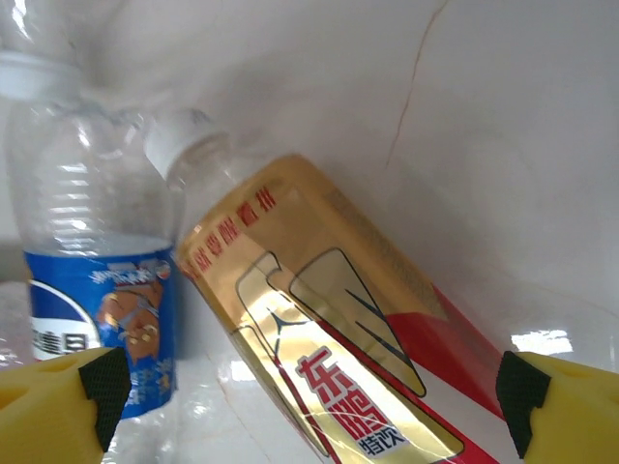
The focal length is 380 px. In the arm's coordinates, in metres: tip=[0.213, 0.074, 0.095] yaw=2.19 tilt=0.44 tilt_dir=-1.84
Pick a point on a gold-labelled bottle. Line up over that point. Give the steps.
Gold-labelled bottle: at (319, 320)
Going straight down, the gripper lands at: (332, 336)
Gap right in the picture ≈ -0.004 m
Gap up in the picture ≈ 0.004 m
Picture right, in the arm's axes = (cos(yaw), sin(yaw)) = (cos(2.19), sin(2.19)) = (-0.580, 0.814)
Picture up, in the arm's axes = (-sin(yaw), cos(yaw)) = (-0.814, -0.580)
Move = gap right * picture right + gap up * picture up = -0.004 * (-0.580, 0.814) + 0.004 * (-0.814, -0.580) = (-0.001, -0.006) m
Goal = tip + move = (0.213, 0.074) + (-0.001, -0.006) = (0.212, 0.068) m
Length of the move = sqrt((-0.001)^2 + (-0.006)^2) = 0.006 m
Already lined up (within 0.02 m)? 0.006 < 0.02, so yes
